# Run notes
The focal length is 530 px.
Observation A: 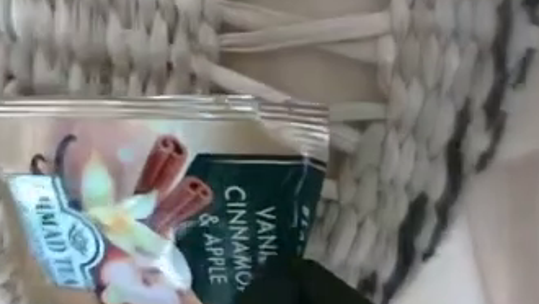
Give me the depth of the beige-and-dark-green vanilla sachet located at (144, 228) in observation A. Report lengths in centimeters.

Roughly 11.3 cm from the viewpoint.

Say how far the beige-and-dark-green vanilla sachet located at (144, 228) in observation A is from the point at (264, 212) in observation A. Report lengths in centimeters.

The distance is about 2.7 cm.

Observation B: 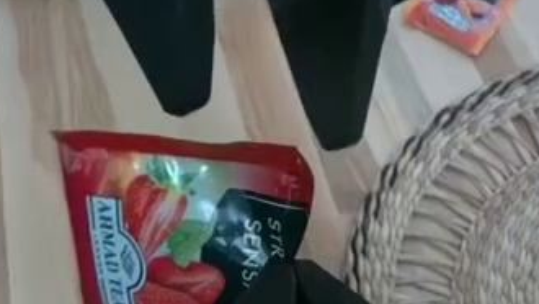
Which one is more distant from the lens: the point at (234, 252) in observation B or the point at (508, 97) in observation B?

That's the point at (508, 97) in observation B.

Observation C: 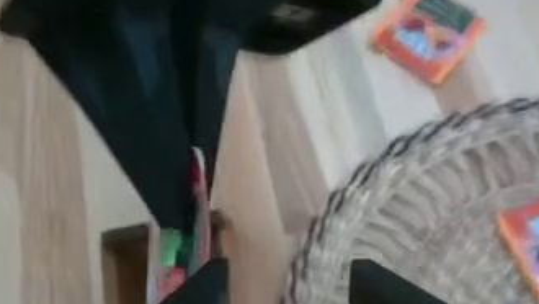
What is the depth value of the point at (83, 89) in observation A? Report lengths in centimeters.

Its depth is about 11.1 cm.

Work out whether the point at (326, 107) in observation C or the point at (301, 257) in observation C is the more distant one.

The point at (326, 107) in observation C, it's more distant.

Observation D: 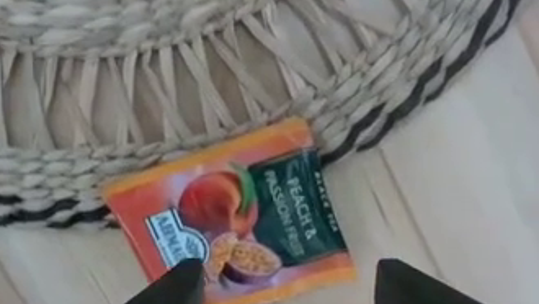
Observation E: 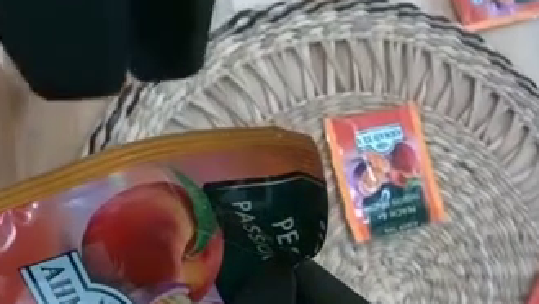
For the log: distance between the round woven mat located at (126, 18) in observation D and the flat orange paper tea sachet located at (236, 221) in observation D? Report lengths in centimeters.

About 7.9 cm, straight-line.

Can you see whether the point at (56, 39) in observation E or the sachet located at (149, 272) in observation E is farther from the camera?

The sachet located at (149, 272) in observation E is farther.

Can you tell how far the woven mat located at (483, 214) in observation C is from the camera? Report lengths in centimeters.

I'd say 35.7 cm.

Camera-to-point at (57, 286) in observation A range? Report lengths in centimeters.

Approximately 12.6 cm.

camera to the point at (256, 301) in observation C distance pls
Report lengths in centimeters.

Looks like 33.4 cm.

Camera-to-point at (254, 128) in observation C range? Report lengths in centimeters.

38.7 cm, roughly.

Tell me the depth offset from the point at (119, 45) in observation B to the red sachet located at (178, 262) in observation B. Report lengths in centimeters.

About -30.1 cm.

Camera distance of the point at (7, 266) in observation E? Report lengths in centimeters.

Maybe 10.2 cm.

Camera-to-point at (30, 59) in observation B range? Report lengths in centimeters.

About 40.9 cm from the camera.

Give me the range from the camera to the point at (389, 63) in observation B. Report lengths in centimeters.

Looks like 40.2 cm.

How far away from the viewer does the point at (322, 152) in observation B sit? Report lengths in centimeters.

Around 37.0 cm.

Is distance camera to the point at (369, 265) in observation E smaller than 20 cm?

no

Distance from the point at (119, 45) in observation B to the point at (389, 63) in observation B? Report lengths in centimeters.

I'd say 20.6 cm.

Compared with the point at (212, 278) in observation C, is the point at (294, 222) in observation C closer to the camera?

no

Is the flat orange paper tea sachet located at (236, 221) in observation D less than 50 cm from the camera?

yes

